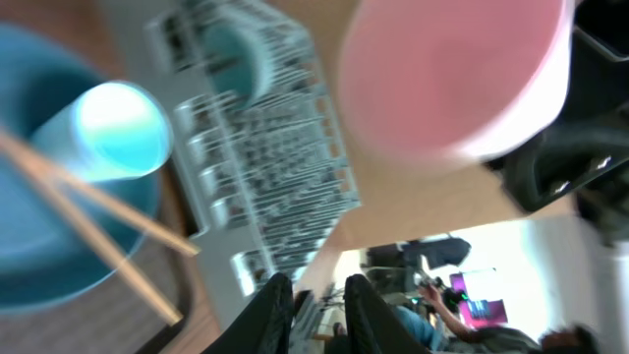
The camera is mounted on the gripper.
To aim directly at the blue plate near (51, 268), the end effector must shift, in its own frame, down.
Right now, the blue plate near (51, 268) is 26.0 cm from the gripper tips.
